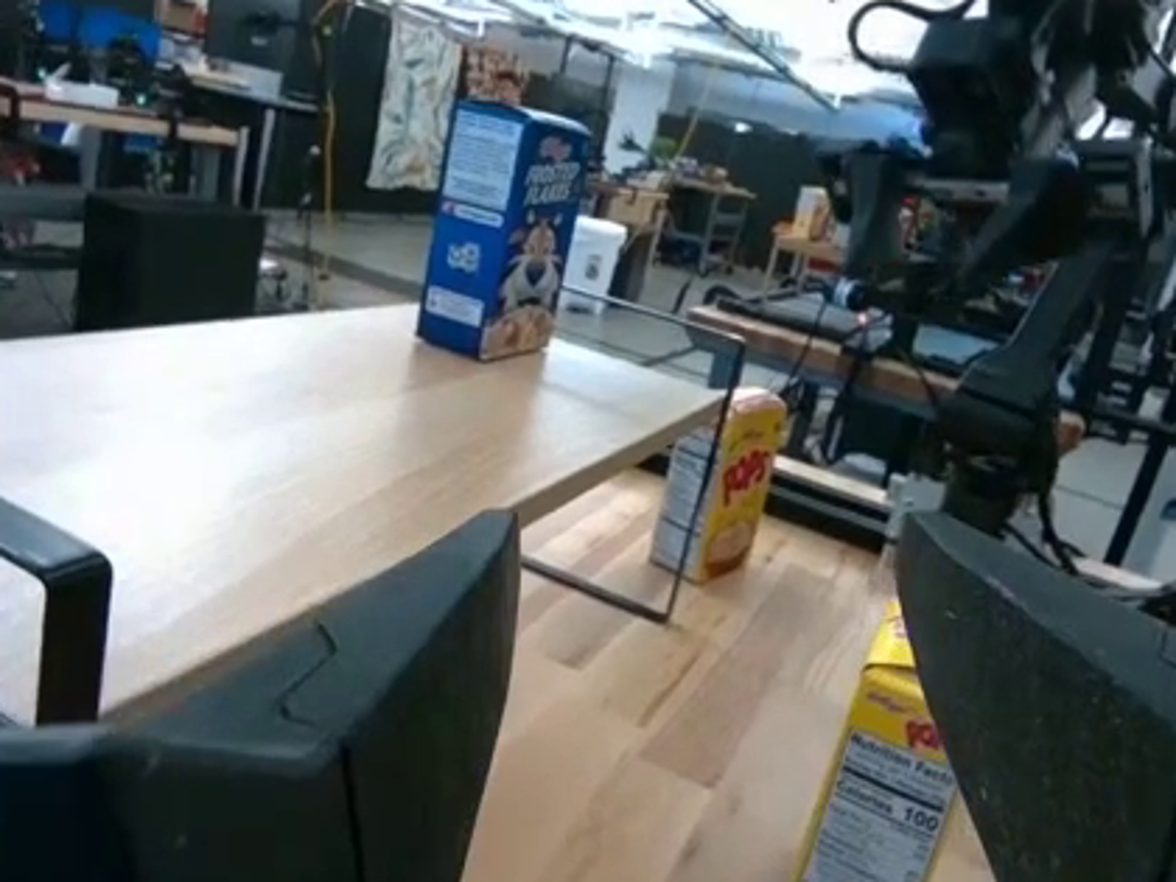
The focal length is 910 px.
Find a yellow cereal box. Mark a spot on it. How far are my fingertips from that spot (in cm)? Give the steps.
Where the fingertips would meet: at (723, 555), depth ≈ 11.0 cm
Yellow cereal box: at (709, 553), depth ≈ 61.3 cm
Forward = object depth - fingertip depth = 61.3 - 11.0 = 50.3 cm
Right of the fingertips ≈ 3.8 cm
Down from the fingertips ≈ 8.6 cm
Straight-line distance = sqrt(forward^2 + right^2 + down^2) = sqrt(50.3^2 + 3.8^2 + 8.6^2) = 51.2 cm
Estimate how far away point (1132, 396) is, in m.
2.056
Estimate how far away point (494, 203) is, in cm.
43.7
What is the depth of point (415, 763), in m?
0.071
